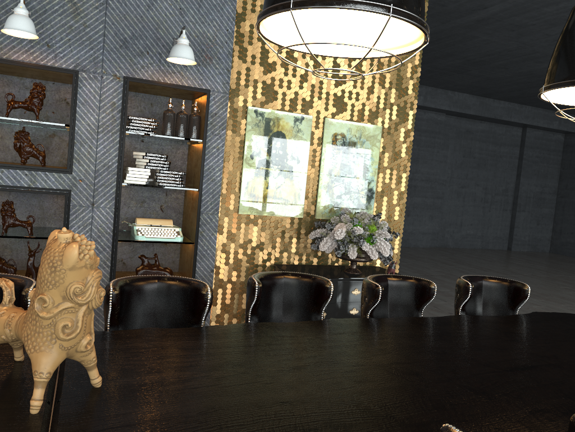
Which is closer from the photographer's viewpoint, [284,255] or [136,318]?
[136,318]

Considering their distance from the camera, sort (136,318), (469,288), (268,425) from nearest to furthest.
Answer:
(268,425) → (136,318) → (469,288)

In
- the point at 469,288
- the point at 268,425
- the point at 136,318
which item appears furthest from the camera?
the point at 469,288

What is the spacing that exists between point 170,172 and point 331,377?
3095mm

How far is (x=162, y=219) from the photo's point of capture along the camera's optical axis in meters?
4.92

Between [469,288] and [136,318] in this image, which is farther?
[469,288]

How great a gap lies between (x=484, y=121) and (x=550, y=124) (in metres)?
2.00

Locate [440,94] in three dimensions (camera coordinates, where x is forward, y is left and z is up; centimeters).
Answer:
(1322, -406, 309)

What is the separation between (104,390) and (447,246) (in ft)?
46.5

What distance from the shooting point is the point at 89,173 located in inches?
166

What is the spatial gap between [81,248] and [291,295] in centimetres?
160

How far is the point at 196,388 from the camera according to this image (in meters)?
1.66

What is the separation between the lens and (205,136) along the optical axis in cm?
450

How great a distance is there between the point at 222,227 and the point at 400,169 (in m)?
2.19

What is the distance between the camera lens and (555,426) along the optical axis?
5.36 ft

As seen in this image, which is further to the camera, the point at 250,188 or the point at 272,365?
the point at 250,188

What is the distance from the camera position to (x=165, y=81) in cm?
438

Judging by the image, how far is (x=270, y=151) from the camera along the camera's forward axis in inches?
199

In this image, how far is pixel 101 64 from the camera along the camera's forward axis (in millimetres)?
4175

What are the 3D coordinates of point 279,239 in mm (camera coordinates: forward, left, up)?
(5232, 86, -304)

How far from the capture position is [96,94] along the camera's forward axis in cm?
417

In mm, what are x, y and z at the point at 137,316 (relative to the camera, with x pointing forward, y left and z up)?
(2402, 722, -508)

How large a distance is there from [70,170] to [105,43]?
43.1 inches
